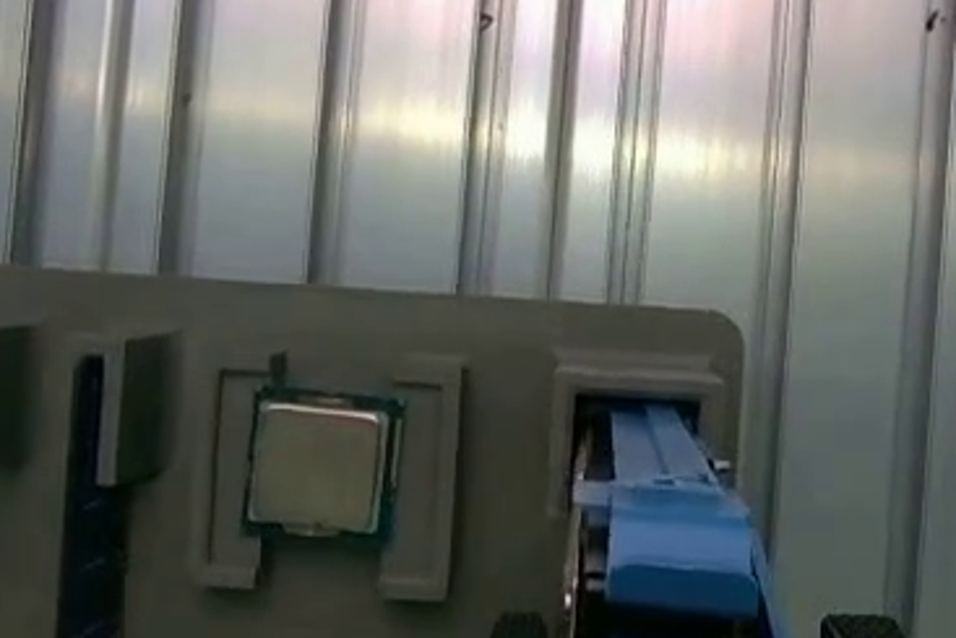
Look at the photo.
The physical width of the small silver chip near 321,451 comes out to 1.3 inches.
